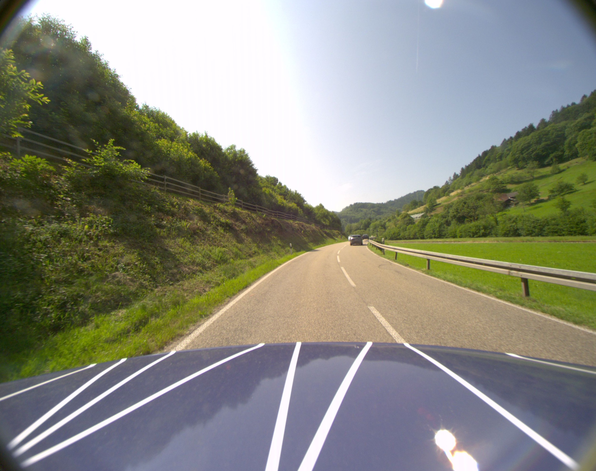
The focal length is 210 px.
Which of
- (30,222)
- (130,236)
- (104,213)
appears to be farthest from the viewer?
(104,213)

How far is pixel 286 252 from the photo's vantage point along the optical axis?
18.5 meters

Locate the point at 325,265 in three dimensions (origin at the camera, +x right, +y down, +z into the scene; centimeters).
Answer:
(150, 159, 1185)

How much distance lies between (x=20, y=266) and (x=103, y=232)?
2.13 metres

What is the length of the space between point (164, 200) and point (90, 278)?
667cm

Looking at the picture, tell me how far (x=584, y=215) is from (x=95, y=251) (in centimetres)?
10933

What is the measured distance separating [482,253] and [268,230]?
35103 mm

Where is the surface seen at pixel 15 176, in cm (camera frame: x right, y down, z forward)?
(-740, -160, 546)

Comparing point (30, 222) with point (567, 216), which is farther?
point (567, 216)

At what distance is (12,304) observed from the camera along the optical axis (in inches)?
132

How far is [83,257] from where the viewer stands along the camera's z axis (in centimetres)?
475

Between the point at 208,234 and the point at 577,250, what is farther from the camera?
the point at 577,250

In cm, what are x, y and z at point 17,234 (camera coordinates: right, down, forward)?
(-581, -8, 432)

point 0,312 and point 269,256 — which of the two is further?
point 269,256

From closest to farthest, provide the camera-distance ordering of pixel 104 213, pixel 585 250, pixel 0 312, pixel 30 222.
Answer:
pixel 0 312 < pixel 30 222 < pixel 104 213 < pixel 585 250

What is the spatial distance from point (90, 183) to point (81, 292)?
5447 mm

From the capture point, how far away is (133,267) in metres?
5.40

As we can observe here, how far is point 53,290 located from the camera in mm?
3834

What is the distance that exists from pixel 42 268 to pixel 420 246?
209 feet

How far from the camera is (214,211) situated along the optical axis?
48.9 feet

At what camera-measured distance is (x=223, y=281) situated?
7.45 meters

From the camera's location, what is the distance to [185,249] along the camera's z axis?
8118 mm

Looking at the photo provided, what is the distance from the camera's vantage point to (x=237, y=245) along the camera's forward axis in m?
12.1
